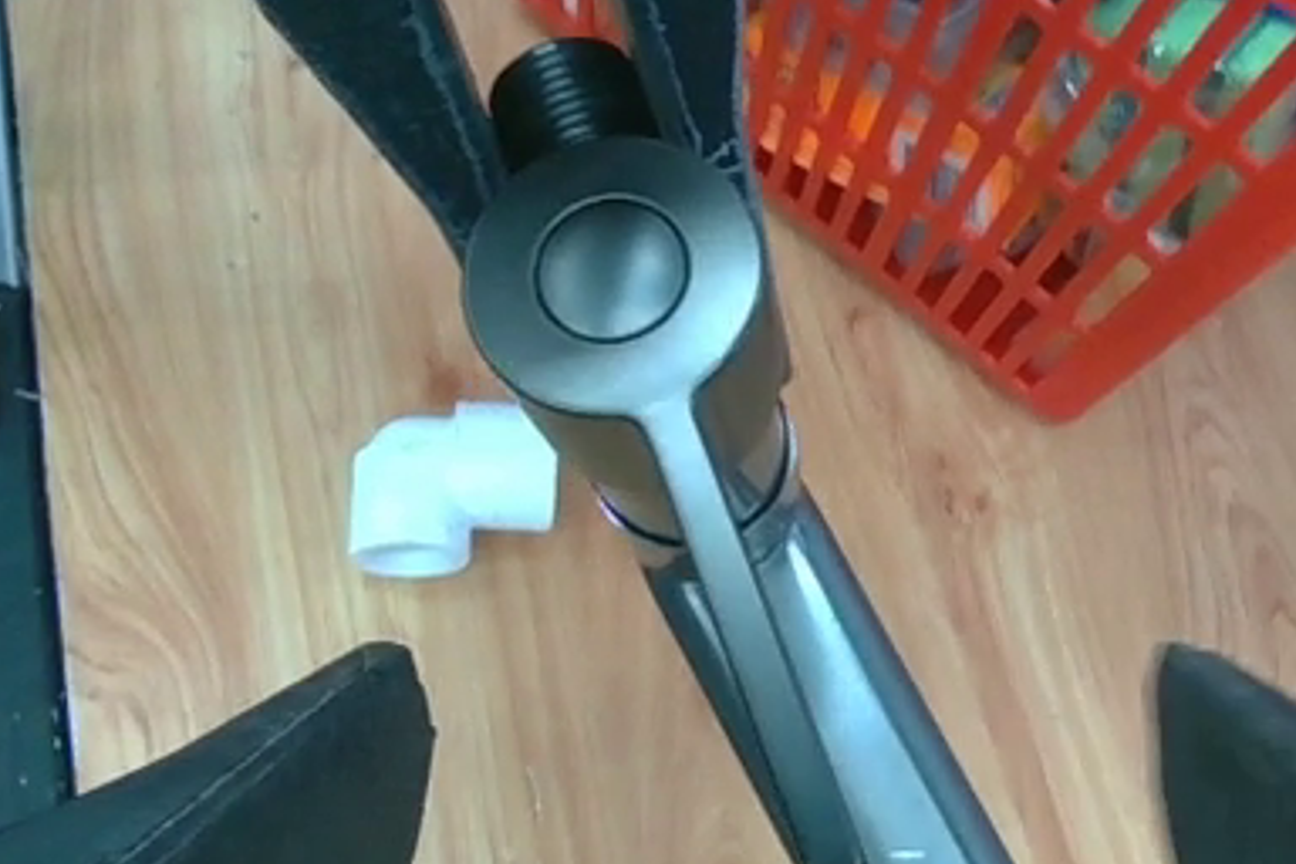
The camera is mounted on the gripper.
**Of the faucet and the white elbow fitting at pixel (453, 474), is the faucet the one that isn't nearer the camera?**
no

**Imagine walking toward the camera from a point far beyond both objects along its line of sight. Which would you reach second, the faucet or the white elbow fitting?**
the faucet

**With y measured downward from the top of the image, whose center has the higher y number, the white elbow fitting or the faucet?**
the white elbow fitting

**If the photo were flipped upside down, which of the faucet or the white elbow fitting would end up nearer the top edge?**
the white elbow fitting

